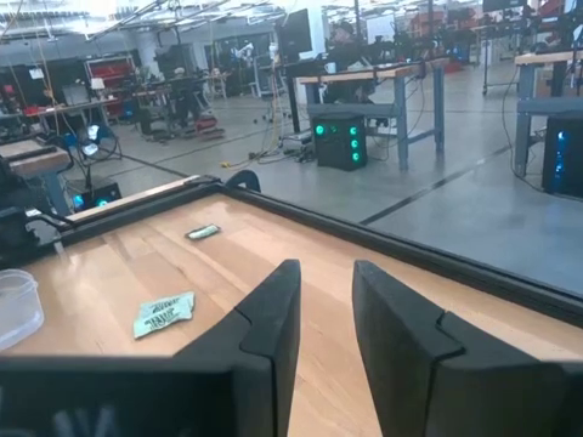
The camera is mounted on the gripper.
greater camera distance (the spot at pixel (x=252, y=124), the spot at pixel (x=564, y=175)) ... the spot at pixel (x=252, y=124)
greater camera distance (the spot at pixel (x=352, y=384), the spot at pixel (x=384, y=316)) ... the spot at pixel (x=352, y=384)
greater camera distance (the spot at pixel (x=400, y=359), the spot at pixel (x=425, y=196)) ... the spot at pixel (x=425, y=196)
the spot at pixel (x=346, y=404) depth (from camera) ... 29 cm
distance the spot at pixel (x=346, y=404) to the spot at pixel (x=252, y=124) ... 457 cm
